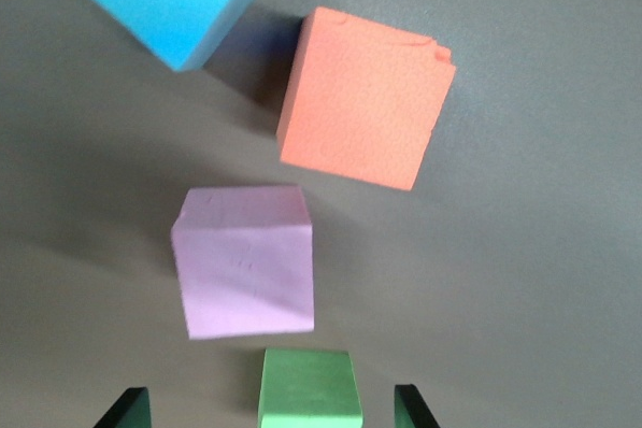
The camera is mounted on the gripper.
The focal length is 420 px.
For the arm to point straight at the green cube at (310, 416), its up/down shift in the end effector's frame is 5.3 cm down.
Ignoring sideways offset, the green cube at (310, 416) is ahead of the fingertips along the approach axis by 7.4 cm.
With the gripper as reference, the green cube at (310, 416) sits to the right.
